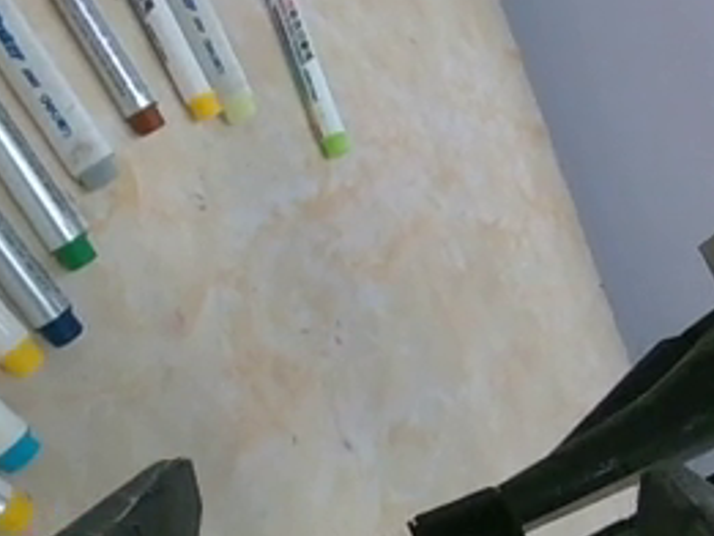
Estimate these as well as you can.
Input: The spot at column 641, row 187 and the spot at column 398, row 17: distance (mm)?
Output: 247 mm.
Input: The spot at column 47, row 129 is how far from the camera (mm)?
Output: 300 mm.
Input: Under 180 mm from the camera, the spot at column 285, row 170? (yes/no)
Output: No.
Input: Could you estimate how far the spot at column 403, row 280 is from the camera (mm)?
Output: 455 mm.
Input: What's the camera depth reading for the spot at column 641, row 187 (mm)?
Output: 717 mm.
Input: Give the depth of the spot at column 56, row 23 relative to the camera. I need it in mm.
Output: 326 mm.
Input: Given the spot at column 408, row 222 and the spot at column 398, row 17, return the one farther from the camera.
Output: The spot at column 398, row 17.
